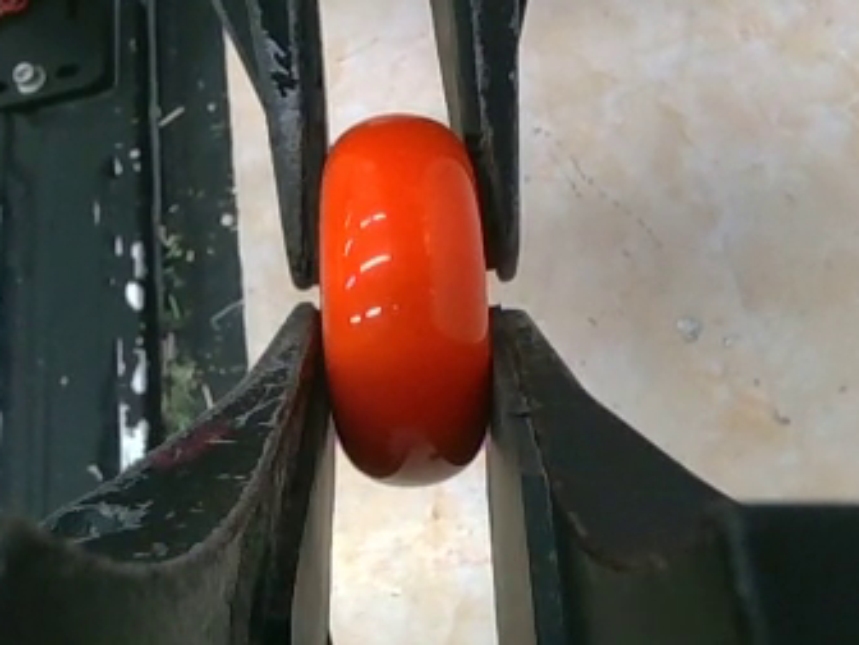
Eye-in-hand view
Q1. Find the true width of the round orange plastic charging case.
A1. 19 mm.

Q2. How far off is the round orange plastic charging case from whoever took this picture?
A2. 116 mm.

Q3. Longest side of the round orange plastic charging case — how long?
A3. 46 mm.

